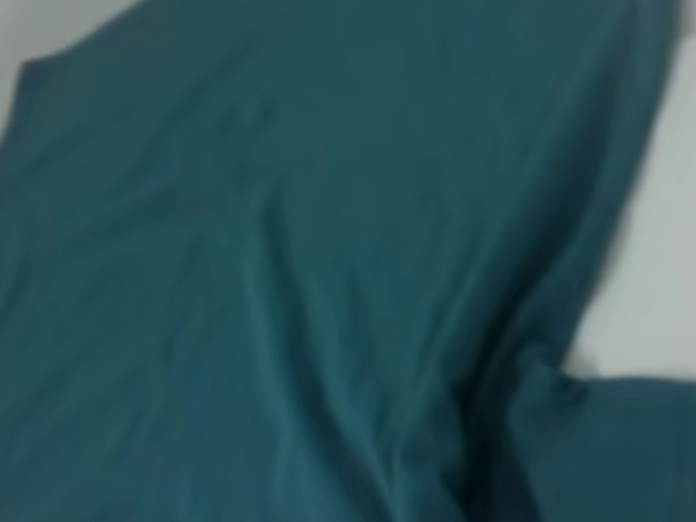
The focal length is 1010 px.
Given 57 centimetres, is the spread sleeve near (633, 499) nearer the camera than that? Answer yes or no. Yes
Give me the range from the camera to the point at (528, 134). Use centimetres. Approximately 40.0 centimetres
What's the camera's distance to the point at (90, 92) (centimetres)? Approximately 72.6 centimetres
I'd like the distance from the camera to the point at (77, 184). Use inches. Approximately 25.5 inches
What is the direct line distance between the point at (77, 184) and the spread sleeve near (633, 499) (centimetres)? Approximately 45.7 centimetres
